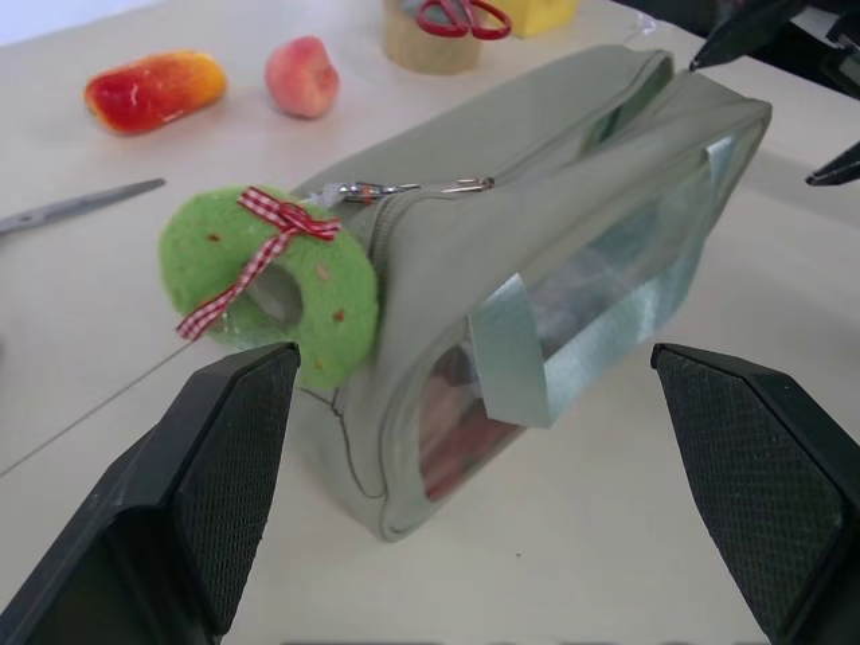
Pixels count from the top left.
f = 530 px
**Question:** Does the right side of the frame lie nearer to the green plush keychain than the left side does?
**Answer:** no

**Question:** After a horizontal mirror of the image, is the green plush keychain found to the right or left of the pouch?
**Answer:** right

**Question:** Would a depth camera at this viewpoint give the peach a greater depth reading than the pouch?
**Answer:** yes

**Question:** Moving straight from the camera at a steady speed, which of the pouch or the peach would be reached sooner?
**Answer:** the pouch

**Question:** Along the image's horizontal, which way should someone push the peach to move it toward the pouch, left or right?
**Answer:** right

